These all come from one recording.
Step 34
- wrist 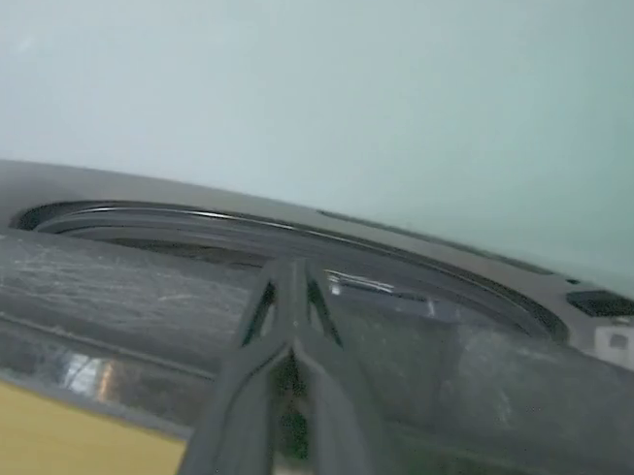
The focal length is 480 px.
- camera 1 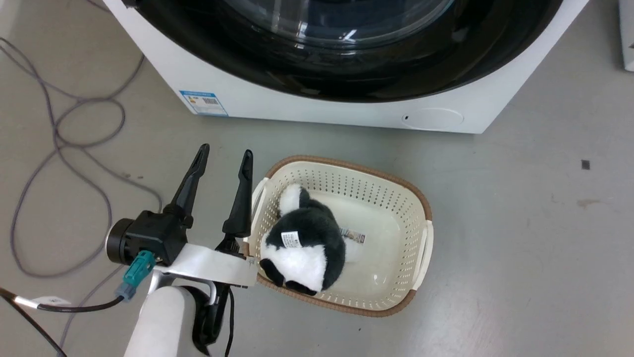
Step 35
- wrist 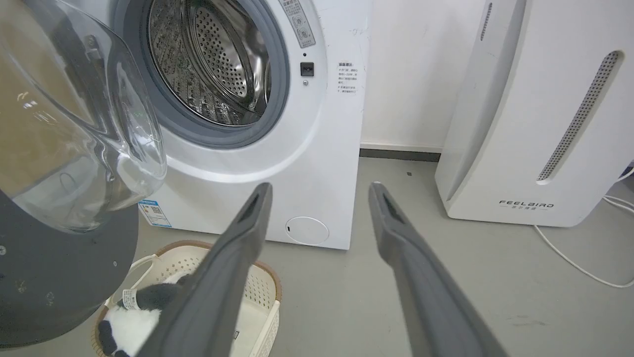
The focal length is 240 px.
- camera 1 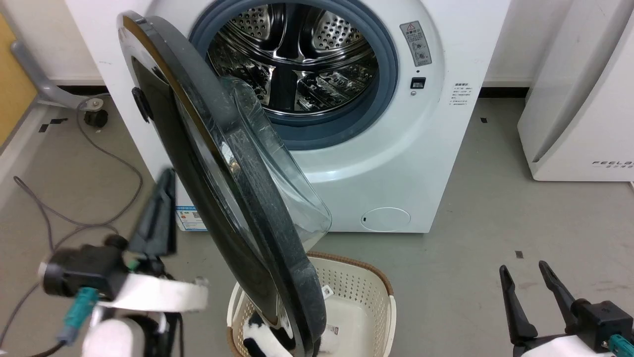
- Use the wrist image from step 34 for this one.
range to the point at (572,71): 0.064m
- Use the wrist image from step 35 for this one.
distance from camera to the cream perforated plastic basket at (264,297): 0.540m
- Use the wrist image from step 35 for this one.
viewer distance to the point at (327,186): 0.530m
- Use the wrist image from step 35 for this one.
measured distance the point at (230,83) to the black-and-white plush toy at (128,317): 0.708m
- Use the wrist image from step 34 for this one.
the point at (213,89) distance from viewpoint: 0.081m
